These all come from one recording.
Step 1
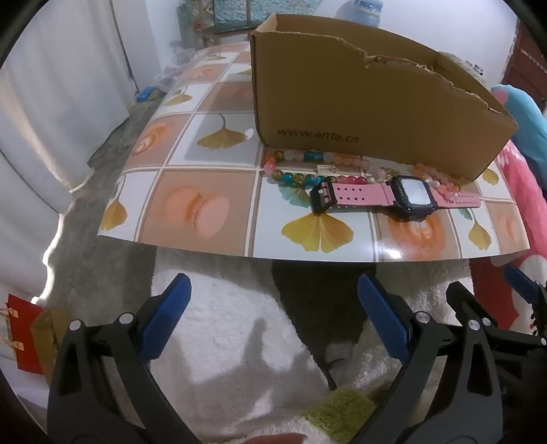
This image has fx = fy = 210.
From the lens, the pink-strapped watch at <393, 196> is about 162 mm away.
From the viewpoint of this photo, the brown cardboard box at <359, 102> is 136 mm away.
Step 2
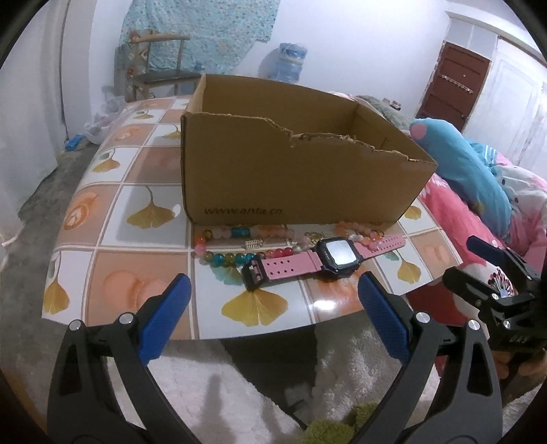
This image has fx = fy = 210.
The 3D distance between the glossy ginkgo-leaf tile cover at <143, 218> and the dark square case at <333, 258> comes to 198 mm.
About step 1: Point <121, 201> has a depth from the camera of 173 mm.
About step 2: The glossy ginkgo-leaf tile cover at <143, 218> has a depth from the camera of 190 mm.
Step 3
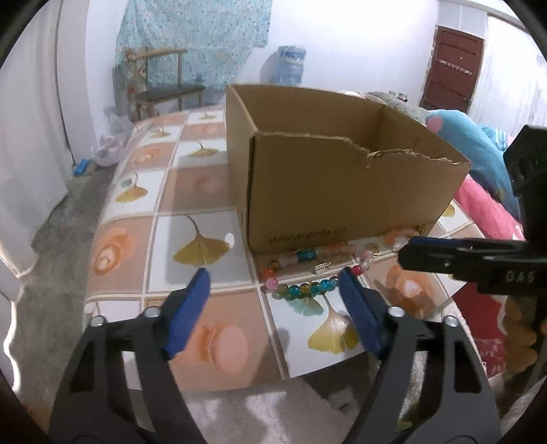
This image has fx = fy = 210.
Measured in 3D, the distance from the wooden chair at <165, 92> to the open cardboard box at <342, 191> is 1316 mm.
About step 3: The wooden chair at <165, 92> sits 976 mm from the camera.
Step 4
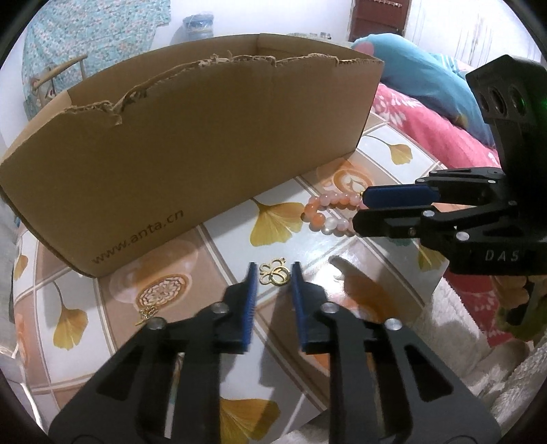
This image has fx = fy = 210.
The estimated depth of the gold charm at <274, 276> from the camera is 129 mm.
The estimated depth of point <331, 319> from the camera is 70 mm.
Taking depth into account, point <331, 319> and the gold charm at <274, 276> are 63 mm apart.
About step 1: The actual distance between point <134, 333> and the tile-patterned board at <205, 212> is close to 121 mm.
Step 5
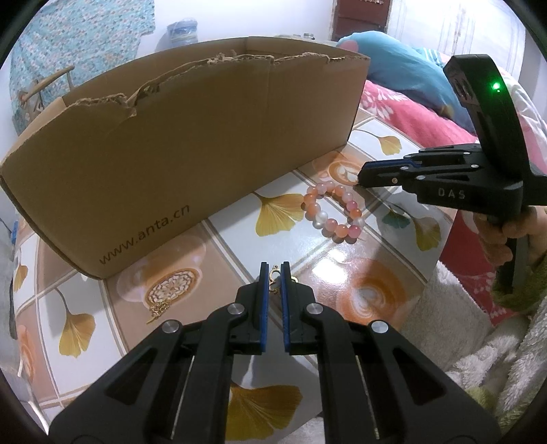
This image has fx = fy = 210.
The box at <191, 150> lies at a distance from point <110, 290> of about 114 mm.
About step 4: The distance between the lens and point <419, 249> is 146 mm.
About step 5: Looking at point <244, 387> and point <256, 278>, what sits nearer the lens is point <244, 387>.
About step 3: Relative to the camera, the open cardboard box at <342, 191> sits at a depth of 153 mm.
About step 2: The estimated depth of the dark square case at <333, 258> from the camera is 196 mm.
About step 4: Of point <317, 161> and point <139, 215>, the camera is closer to point <139, 215>.
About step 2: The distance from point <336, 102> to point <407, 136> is 159 mm.
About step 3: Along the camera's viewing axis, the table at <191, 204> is 226 mm out.
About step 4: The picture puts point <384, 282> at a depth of 128 mm.
